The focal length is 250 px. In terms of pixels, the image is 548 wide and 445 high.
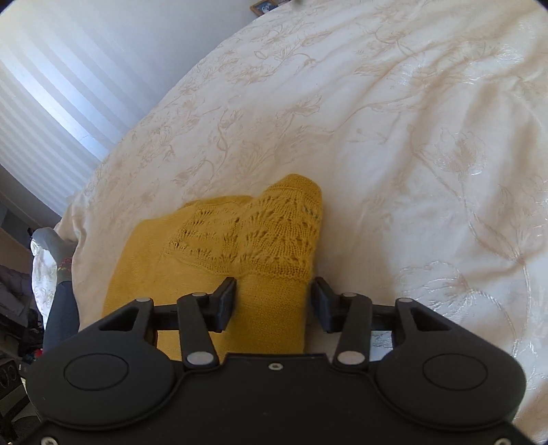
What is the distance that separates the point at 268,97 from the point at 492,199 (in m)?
0.30

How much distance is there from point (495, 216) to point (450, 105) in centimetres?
11.6

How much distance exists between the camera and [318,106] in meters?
0.26

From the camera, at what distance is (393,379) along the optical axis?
0.05 m

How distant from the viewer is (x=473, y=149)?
0.14m

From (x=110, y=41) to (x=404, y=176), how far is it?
161.1cm

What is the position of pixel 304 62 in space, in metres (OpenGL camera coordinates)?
(0.042, 0.251, -0.338)

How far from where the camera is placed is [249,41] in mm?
593

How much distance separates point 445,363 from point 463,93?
23.5 centimetres

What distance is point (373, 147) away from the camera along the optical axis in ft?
0.61

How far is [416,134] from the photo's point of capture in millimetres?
169

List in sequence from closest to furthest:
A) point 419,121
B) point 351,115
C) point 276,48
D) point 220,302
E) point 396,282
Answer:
point 220,302 < point 396,282 < point 419,121 < point 351,115 < point 276,48

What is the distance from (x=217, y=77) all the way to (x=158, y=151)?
0.775 feet

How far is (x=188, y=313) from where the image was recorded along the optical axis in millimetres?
78

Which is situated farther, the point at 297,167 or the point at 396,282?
the point at 297,167

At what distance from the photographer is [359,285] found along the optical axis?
0.14 m

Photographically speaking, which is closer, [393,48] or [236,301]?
[236,301]

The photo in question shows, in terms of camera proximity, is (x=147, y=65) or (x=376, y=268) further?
(x=147, y=65)

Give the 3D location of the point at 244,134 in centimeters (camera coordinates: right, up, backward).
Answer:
(-4.1, 11.4, -30.6)

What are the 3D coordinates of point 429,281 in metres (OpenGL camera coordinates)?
(0.079, -0.030, -0.115)

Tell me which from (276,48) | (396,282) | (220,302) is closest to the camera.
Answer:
(220,302)

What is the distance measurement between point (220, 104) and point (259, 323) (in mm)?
418

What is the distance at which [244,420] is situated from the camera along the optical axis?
1.53 inches
